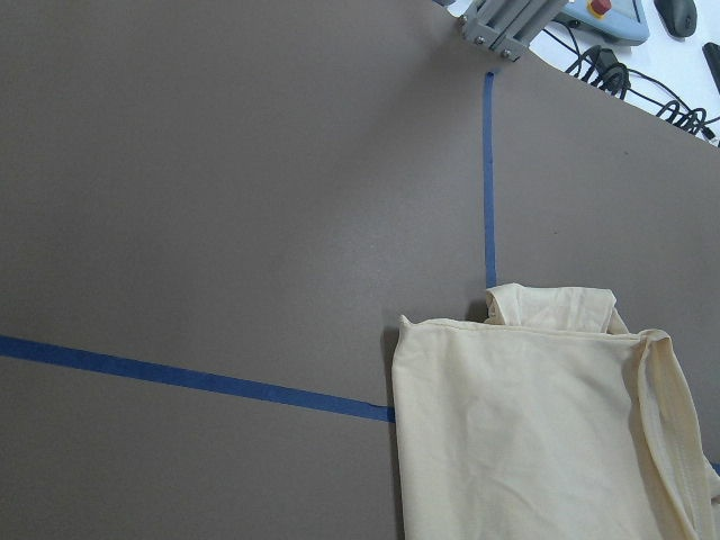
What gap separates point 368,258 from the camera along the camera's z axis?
0.378 metres

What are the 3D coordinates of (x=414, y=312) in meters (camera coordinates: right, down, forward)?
(0.039, 0.028, 0.379)

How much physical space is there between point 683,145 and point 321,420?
0.555 m

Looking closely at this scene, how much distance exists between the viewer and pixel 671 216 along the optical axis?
1.819 feet

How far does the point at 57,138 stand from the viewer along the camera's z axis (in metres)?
0.316

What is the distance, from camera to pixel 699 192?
1.950ft

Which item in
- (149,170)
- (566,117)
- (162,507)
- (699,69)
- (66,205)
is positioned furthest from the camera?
(699,69)

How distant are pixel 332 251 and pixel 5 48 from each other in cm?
24.0

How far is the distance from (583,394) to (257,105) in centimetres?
33.1

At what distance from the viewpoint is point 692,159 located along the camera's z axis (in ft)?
2.010

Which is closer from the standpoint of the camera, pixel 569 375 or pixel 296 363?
pixel 296 363

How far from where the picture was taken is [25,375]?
0.267m

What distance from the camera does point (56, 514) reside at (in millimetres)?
252

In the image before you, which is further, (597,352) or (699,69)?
(699,69)

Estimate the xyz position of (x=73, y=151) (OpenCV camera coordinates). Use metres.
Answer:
(-0.174, -0.074, 0.317)

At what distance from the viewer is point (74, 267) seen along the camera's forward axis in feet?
0.966

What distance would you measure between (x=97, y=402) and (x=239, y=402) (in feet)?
0.244

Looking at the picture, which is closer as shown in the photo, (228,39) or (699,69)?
(228,39)

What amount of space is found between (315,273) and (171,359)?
0.354 feet

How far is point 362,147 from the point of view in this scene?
16.21 inches

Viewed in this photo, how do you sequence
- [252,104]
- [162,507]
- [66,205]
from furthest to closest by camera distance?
1. [252,104]
2. [66,205]
3. [162,507]

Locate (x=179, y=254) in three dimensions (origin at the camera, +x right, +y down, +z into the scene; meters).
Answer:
(-0.111, -0.011, 0.322)

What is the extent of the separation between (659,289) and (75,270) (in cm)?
49.7
